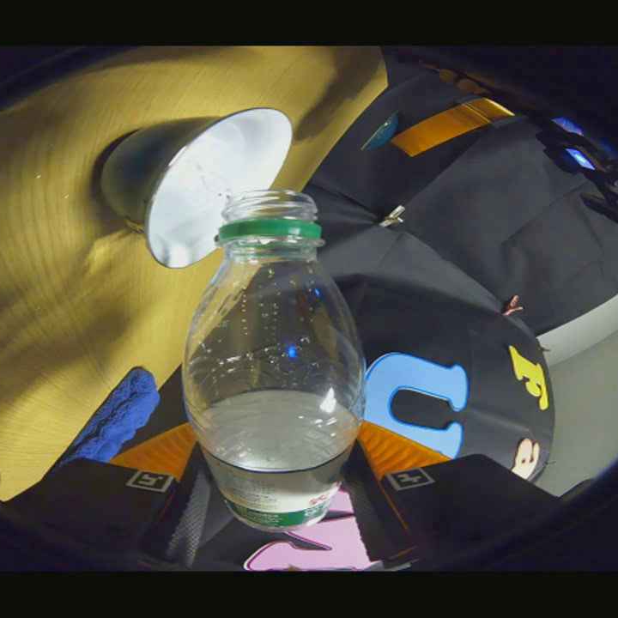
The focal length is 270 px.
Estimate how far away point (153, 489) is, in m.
0.064
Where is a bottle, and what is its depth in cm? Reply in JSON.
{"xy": [272, 353], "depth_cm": 7.9}
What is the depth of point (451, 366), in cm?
52.8
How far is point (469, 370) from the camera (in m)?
0.519
